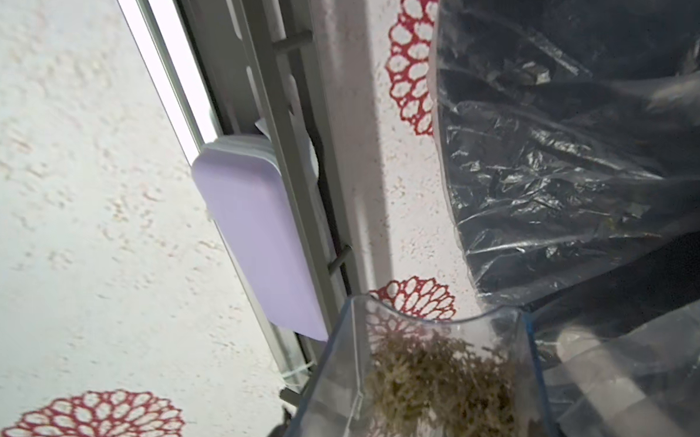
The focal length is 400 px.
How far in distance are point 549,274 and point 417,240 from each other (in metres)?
0.309

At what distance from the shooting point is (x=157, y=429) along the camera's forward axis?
20.29 inches

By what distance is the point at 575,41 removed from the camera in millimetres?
160

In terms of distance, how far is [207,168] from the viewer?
0.870ft

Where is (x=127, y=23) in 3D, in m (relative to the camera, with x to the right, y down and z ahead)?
(-0.127, -0.107, 0.259)

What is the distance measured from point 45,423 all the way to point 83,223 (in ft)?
0.771

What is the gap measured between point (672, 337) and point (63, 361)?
48.9 centimetres

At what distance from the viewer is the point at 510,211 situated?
0.184 metres

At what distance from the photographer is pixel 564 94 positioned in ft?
0.556

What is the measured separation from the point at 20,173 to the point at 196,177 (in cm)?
14.0

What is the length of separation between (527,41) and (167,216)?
317 millimetres

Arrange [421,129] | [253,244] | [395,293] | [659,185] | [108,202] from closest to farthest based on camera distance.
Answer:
[659,185] < [253,244] < [108,202] < [421,129] < [395,293]

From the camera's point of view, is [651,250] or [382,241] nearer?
[651,250]

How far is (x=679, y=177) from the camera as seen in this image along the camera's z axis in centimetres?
15.1

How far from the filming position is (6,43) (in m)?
0.277

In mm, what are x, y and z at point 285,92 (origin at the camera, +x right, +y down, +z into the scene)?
(-31, -61, 215)

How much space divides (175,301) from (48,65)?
21.4 centimetres

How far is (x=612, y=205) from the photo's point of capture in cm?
16.5

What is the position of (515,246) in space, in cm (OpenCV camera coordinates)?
(8.4, 1.3, 18.7)

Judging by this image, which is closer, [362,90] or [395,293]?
[362,90]

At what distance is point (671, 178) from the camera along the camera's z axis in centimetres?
15.2

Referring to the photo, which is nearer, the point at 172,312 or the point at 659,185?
the point at 659,185

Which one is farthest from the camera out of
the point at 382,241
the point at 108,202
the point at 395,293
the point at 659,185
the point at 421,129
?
the point at 395,293
